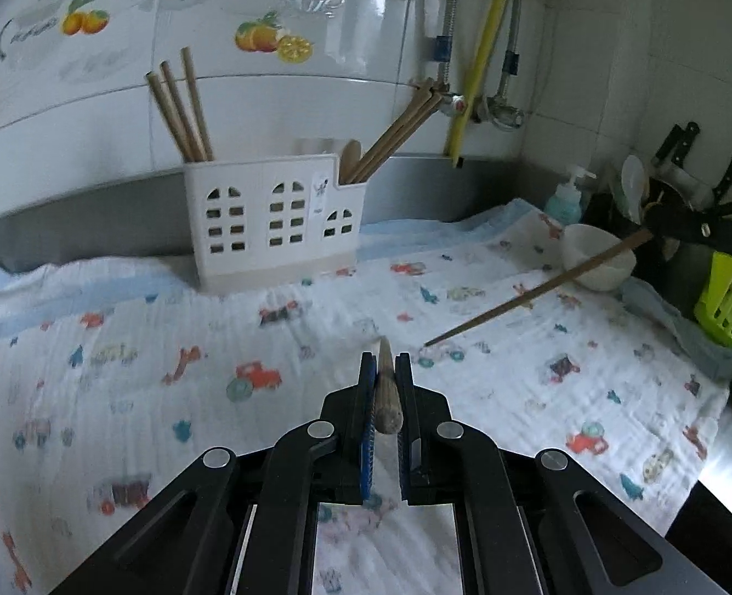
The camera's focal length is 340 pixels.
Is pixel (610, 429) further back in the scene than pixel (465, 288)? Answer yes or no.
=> no
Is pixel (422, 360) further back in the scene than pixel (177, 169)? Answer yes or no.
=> no
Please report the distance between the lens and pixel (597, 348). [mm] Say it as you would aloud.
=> three hundred thirteen millimetres
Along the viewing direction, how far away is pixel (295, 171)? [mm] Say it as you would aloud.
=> two hundred ninety-five millimetres
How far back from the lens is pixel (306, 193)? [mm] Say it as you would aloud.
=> three hundred fifteen millimetres
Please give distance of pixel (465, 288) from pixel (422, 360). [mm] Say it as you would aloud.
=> one hundred thirty-seven millimetres
